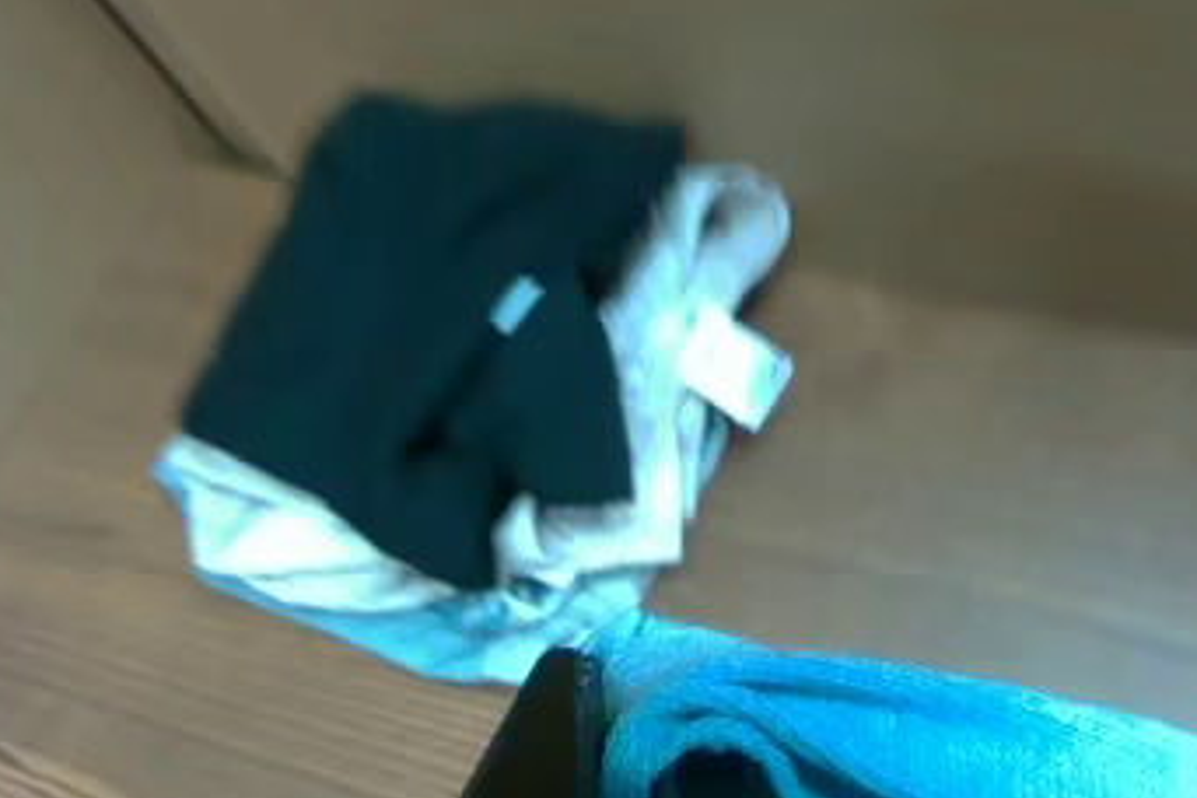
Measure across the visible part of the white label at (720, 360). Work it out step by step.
True span ≈ 5.2 cm
Opposite edges: (686, 337), (776, 397)
Span in the image = √((776 - 686)² + (397 - 337)²) = 108 px
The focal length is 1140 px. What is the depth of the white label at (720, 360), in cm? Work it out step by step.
Distance from the camera = focal length × true span / span in the image = 1140 × 5.2 / 108 = 54.9 cm
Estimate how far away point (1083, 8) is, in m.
0.418
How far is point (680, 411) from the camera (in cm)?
55.7
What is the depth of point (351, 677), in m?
0.577
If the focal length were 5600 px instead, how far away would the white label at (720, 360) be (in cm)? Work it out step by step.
Distance from the camera = focal length × true span / span in the image = 5600 × 5.2 / 108 = 269.6 cm
